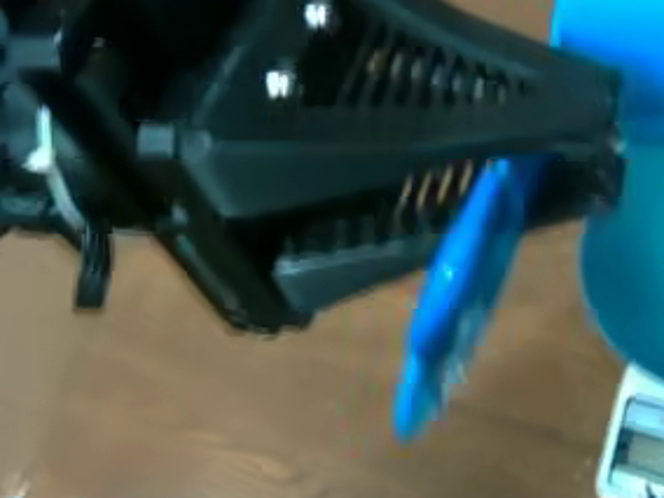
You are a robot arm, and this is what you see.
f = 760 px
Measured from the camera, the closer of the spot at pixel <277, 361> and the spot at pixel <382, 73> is the spot at pixel <382, 73>.
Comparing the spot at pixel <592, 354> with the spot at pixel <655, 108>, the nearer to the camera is the spot at pixel <655, 108>.
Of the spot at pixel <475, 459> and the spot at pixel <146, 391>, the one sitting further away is the spot at pixel <146, 391>.
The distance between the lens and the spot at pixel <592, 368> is 46.6 centimeters.
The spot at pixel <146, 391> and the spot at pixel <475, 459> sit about 43.0 centimeters from each other.
